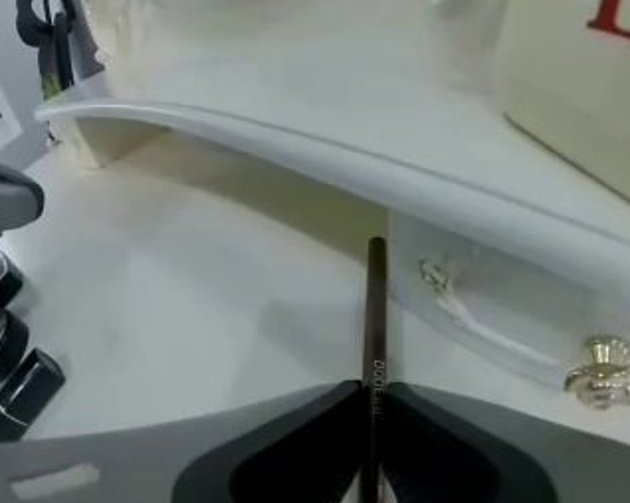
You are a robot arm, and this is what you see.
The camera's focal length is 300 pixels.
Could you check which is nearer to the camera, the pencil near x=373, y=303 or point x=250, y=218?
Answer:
the pencil near x=373, y=303
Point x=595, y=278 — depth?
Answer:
0.042 m
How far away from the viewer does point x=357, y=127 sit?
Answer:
0.084 m
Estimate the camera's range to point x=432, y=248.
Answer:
0.095 m
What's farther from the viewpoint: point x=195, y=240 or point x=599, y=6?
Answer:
point x=195, y=240
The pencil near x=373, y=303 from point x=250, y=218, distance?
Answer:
0.114 m
